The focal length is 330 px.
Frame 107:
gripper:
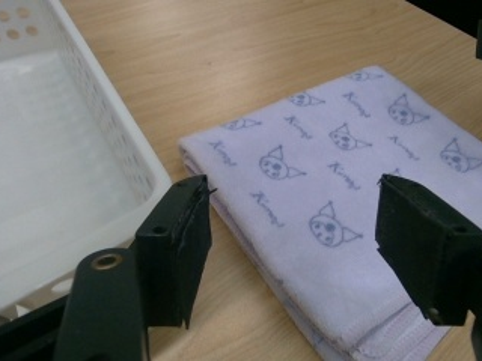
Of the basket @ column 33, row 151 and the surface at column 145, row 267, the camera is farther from the basket @ column 33, row 151.
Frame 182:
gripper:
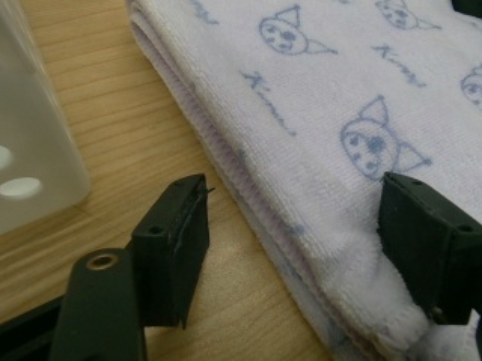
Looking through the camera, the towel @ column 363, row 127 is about 3.7in away.
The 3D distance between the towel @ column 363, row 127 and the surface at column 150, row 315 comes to 3.0in.
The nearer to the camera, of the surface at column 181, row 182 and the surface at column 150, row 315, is the surface at column 150, row 315.
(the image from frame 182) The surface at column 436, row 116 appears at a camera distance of 4.0in.
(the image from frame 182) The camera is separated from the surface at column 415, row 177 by 3.6in.
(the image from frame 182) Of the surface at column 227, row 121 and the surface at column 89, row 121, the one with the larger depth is the surface at column 89, row 121.
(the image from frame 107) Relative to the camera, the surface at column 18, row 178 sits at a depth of 9.1in.
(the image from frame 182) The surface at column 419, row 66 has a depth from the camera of 4.5in.
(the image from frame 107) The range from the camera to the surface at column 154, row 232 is 2.8in.
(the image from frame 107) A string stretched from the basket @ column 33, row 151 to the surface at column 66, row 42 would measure 3.2in.
